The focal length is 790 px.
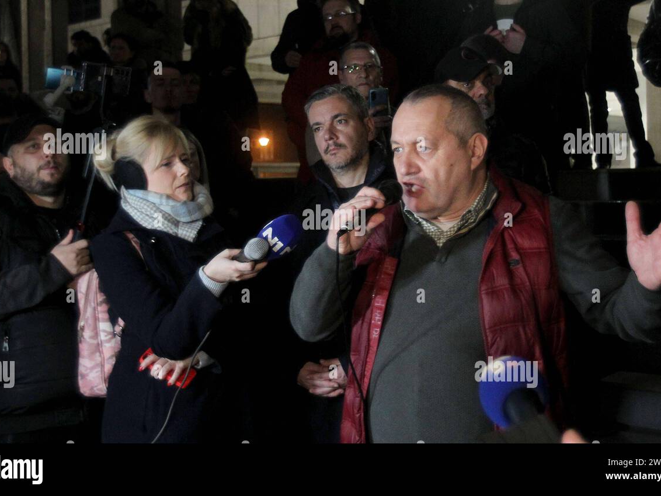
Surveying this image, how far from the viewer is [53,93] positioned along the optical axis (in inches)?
145

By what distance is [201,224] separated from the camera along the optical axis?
8.22 feet

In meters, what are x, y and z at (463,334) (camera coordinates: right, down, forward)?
(0.34, 0.22, 2.02)

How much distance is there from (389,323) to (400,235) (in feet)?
0.88

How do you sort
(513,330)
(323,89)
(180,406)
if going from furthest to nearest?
(323,89) → (180,406) → (513,330)

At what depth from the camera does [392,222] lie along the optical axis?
2.23m

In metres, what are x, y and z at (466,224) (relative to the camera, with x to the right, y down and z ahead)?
(0.37, -0.06, 2.13)

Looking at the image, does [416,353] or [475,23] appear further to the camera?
[475,23]

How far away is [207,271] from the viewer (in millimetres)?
2162

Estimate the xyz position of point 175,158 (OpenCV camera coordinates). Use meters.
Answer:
(-0.49, -0.29, 2.52)

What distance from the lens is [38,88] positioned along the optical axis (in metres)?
8.01

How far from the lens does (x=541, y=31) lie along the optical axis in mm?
4444

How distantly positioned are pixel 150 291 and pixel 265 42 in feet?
17.2

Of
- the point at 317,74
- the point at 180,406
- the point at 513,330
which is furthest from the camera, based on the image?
the point at 317,74

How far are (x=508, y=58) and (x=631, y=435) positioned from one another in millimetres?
2026

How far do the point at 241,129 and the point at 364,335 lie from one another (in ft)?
11.2

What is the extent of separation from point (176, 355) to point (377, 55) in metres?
2.29

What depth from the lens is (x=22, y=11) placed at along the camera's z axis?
7.61 metres

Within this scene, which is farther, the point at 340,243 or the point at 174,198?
the point at 174,198

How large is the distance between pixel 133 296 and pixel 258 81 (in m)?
5.30

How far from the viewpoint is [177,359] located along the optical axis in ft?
7.41

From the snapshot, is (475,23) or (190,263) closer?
(190,263)

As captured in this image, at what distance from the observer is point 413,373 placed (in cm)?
204
